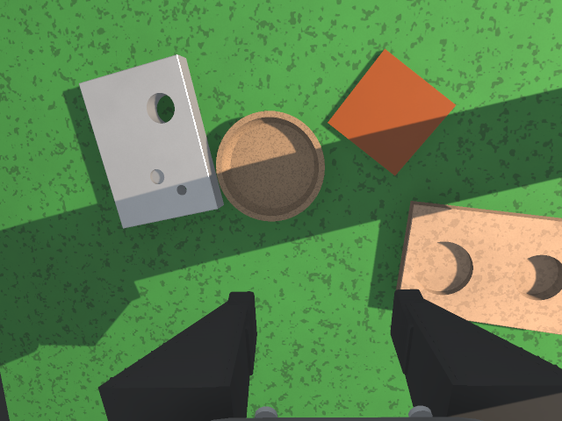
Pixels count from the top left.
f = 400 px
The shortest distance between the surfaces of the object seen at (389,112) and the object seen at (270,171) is 1.1 cm.
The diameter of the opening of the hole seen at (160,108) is 1.8 cm.
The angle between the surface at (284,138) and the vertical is 90°.
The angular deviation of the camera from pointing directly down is 15°.
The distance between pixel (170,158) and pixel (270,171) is 6.1 cm.
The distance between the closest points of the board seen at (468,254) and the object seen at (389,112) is 1.8 cm.
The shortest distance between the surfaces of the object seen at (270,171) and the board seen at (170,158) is 0.4 cm.
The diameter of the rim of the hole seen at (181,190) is 0.6 cm.
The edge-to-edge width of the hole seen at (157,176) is 0.9 cm.
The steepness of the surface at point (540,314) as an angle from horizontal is 0°.
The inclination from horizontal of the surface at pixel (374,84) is 0°.
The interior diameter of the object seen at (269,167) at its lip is 5.9 cm.
